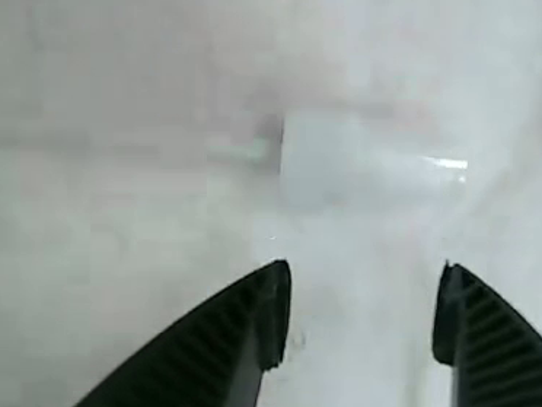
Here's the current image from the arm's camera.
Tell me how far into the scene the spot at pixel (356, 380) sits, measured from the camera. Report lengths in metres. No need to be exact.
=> roughly 0.18 metres
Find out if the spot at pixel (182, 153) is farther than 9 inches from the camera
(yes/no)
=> no
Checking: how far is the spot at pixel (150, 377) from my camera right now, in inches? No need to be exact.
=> roughly 4 inches
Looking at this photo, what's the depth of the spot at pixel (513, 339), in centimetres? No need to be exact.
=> roughly 11 centimetres
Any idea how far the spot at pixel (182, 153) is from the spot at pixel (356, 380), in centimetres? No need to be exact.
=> roughly 8 centimetres
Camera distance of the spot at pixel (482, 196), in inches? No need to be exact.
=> roughly 6 inches
